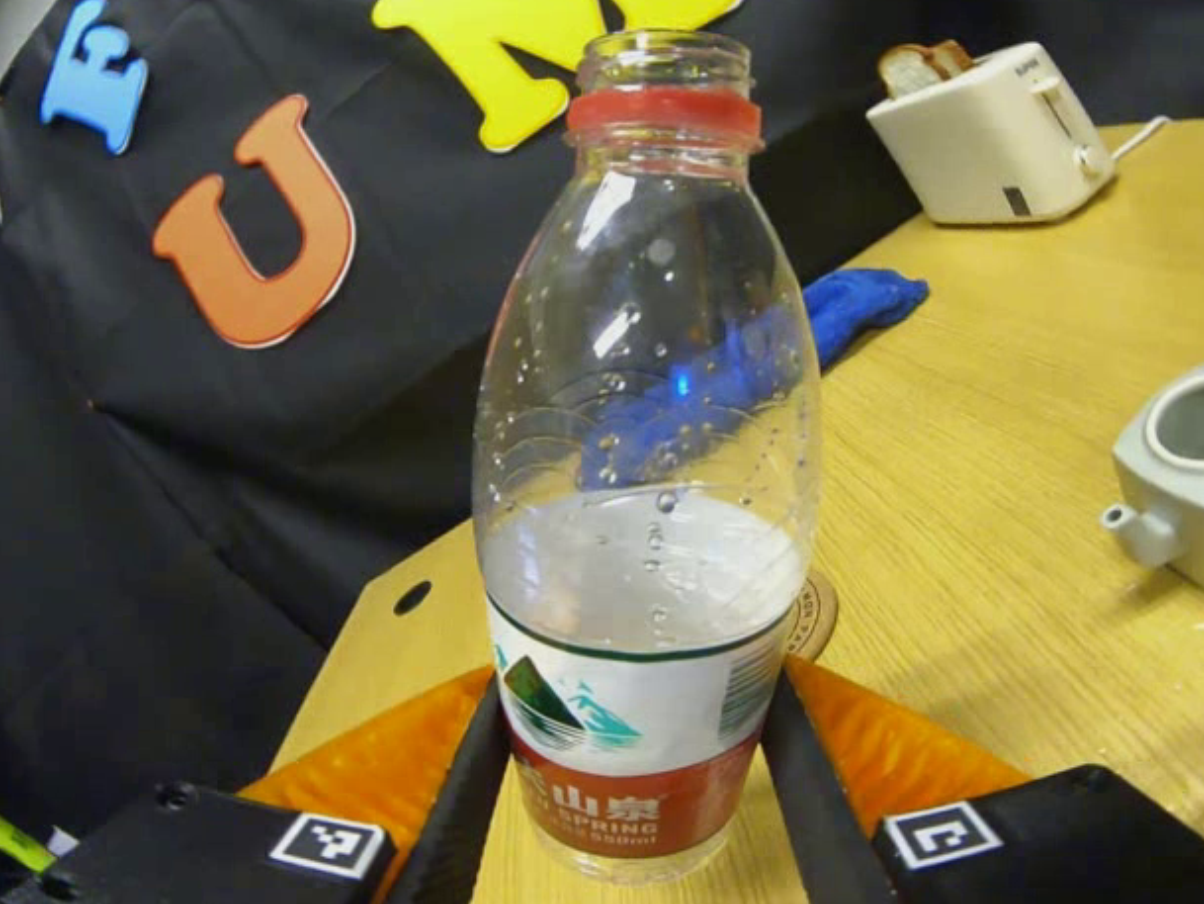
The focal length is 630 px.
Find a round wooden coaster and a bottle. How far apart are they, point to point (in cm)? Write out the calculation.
Round wooden coaster: pixel (815, 608), depth ≈ 25.8 cm
Bottle: pixel (649, 394), depth ≈ 9.1 cm
Difference across the image ≈ 12.6 cm
Depth difference = 25.8 − 9.1 = 16.7 cm
Distance = √(difference across the image² + depth difference²) = √(12.6² + 16.7²) = 20.9 cm
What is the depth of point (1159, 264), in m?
0.29
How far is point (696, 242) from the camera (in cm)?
9.2
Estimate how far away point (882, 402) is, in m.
0.38
